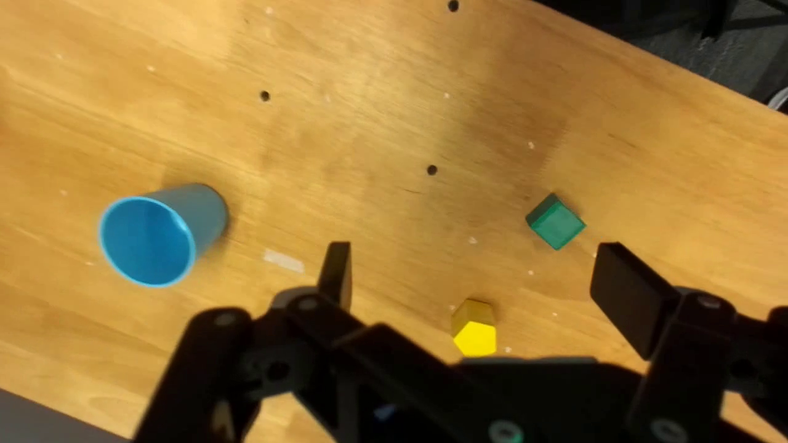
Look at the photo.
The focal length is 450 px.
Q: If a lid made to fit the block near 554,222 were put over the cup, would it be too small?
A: yes
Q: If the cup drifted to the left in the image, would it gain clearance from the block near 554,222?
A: yes
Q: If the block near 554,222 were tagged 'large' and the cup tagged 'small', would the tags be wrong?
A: yes
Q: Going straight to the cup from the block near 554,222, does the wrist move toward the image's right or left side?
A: left
